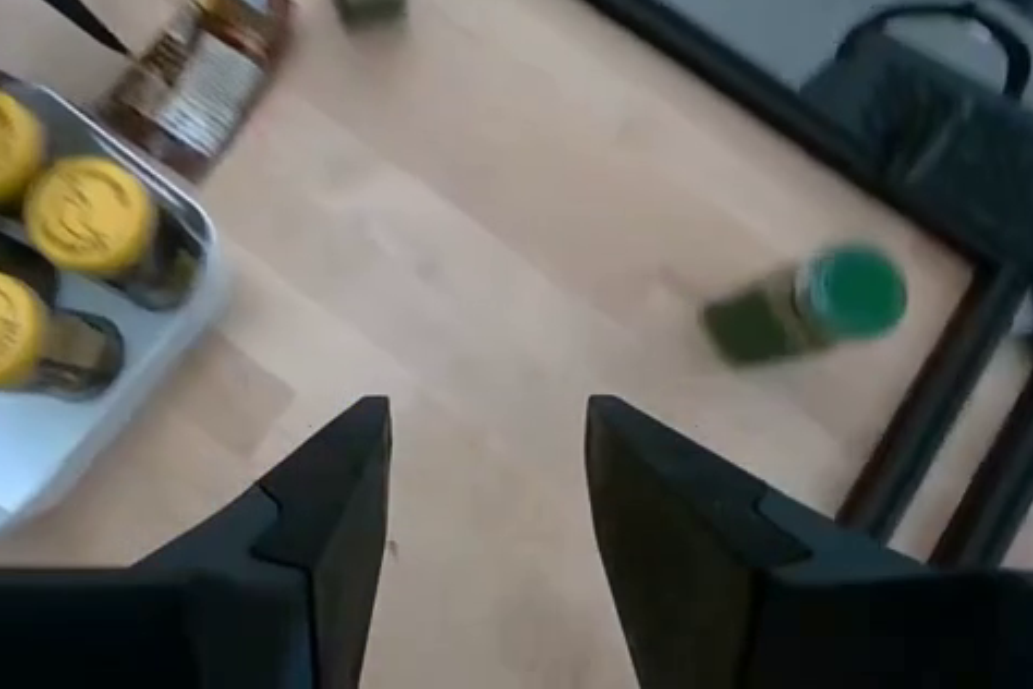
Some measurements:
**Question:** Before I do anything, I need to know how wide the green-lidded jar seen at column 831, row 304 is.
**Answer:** 4.1cm.

